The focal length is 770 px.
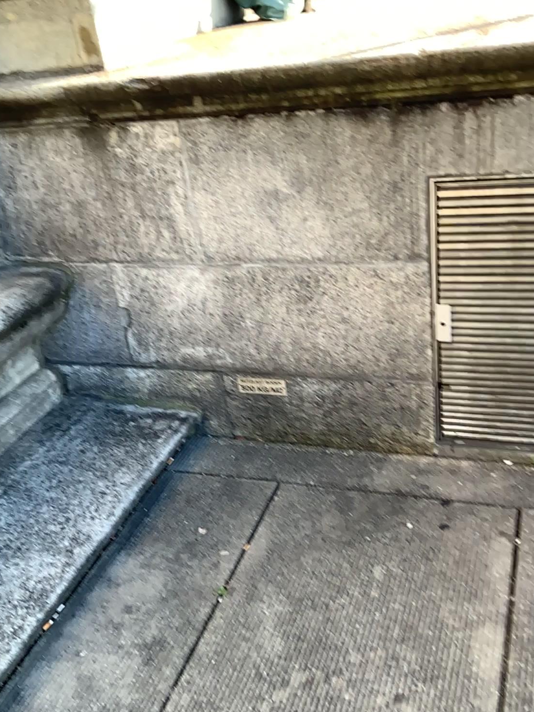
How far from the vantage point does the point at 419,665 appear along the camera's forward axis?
182 centimetres

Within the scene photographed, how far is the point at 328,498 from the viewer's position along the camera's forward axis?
245 centimetres

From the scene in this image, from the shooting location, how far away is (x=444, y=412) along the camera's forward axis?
246 cm

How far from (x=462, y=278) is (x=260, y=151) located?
70cm

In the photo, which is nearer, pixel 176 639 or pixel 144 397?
pixel 176 639

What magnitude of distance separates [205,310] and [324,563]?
93 centimetres

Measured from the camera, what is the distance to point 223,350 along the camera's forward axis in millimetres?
2648

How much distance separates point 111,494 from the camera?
7.94ft

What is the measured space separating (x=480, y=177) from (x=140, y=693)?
5.20 ft

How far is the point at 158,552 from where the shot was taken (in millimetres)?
2311

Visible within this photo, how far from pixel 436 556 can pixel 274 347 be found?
33.5 inches

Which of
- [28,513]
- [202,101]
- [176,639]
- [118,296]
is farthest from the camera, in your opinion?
[118,296]

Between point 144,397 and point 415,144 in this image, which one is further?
point 144,397

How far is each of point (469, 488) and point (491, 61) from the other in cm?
125

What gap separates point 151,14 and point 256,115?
609 mm

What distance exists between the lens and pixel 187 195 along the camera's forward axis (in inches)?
95.0

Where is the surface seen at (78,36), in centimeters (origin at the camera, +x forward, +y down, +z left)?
(233, -98, 57)

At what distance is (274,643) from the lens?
6.38ft

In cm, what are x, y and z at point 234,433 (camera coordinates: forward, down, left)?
(278, 28, 12)

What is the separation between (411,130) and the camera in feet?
6.76

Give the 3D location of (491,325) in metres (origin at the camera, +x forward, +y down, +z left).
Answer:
(2.26, -0.09, -0.66)

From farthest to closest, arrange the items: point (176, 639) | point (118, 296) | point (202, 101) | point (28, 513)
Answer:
1. point (118, 296)
2. point (28, 513)
3. point (202, 101)
4. point (176, 639)

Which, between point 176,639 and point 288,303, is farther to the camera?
point 288,303
